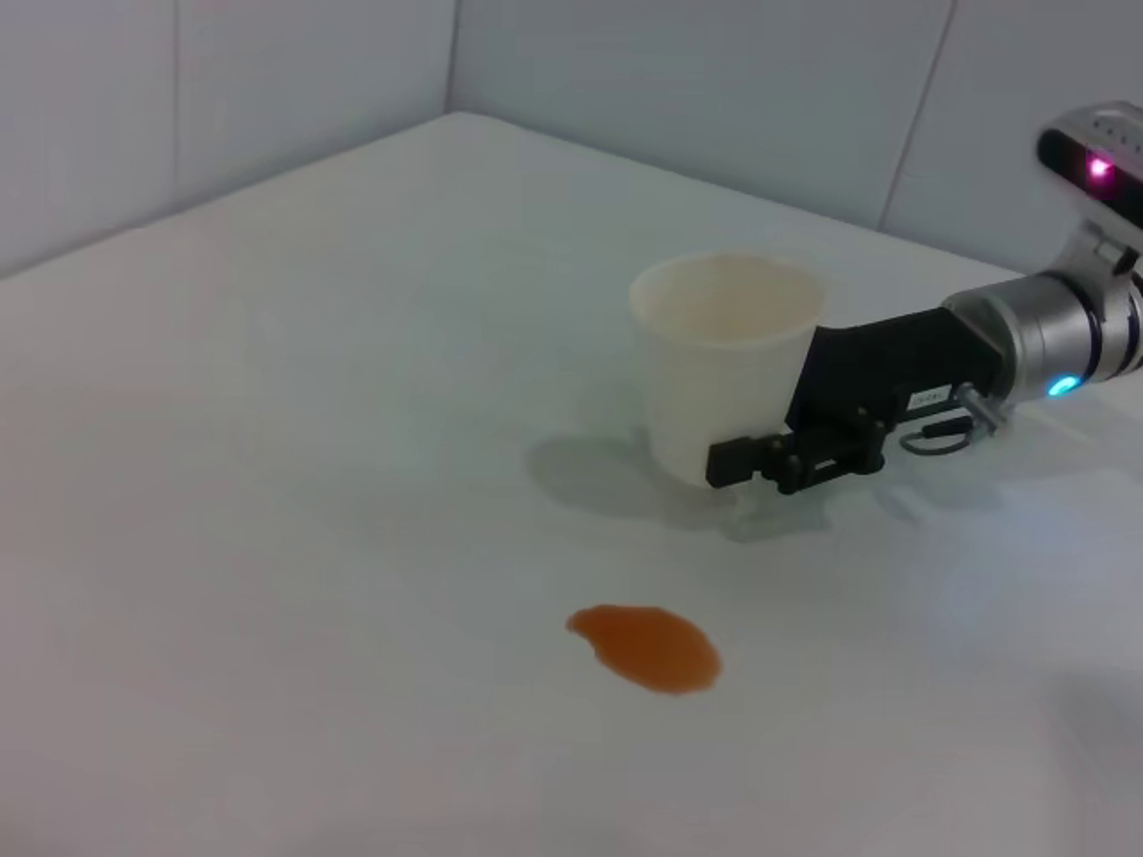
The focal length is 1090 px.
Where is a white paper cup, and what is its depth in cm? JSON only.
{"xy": [727, 320], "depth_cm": 45.1}
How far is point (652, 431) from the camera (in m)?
0.460
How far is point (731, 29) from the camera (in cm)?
85.1
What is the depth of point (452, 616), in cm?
37.5
